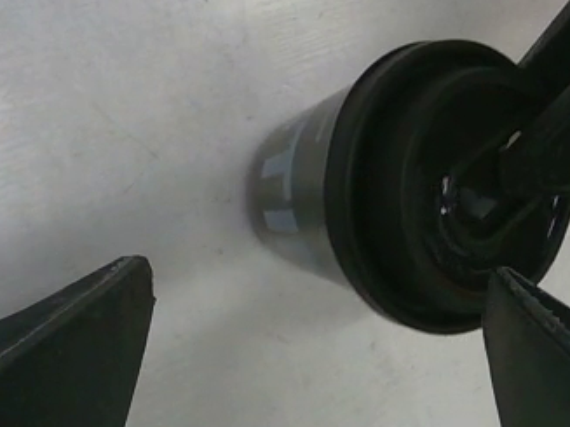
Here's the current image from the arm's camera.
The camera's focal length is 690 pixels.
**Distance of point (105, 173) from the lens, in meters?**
About 0.254 meters

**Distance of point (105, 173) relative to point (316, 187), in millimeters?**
About 92 millimeters

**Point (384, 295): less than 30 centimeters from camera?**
Yes

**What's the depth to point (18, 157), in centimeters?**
About 24.1 centimeters

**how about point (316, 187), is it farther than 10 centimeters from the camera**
Yes

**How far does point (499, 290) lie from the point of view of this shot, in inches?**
About 5.2 inches

